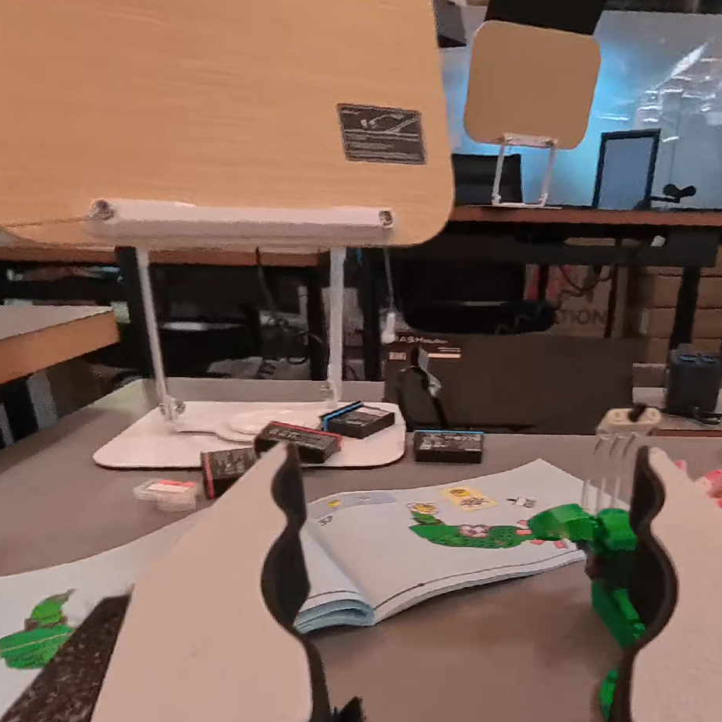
please estimate depth for the open instruction booklet seen at <434, 540>
A rough figure will do.
Answer: 333 millimeters
What's the length of the vector from point <474, 522> to the open instruction booklet seen at <434, 540>? A rough figure will do.
Answer: 38 millimeters
Of point <12, 296> and point <716, 171>, which has the smaller depth?
Answer: Point <12, 296>
I want to know how far point <136, 528> is from the camera. A rough figure will do.
Answer: 380 millimeters
Not the pixel distance, the real one: how far is point <136, 528> from point <12, 296>? A rough figure will do.
Answer: 1904 millimeters
